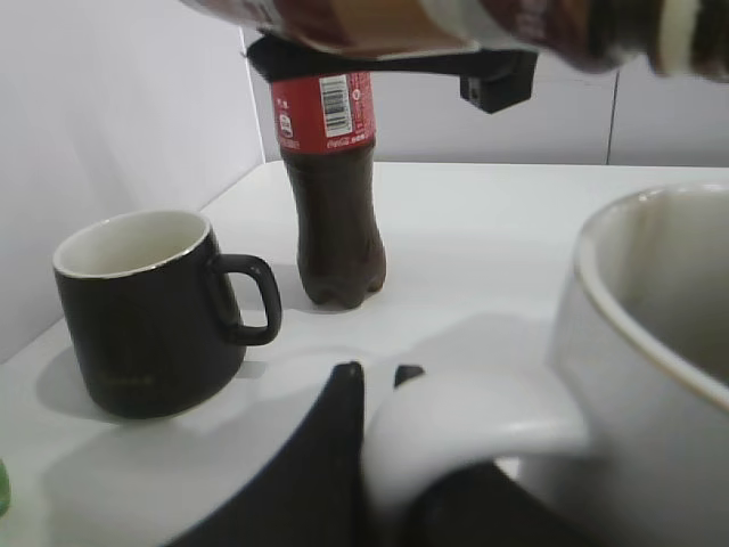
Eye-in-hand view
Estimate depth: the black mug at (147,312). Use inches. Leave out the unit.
11.0
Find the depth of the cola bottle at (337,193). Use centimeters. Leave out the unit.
34.1
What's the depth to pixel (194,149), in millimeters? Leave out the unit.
541
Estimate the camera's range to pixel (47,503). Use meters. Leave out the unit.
0.258
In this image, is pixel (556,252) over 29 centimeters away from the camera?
Yep.
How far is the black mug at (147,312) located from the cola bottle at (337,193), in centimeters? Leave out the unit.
12.9
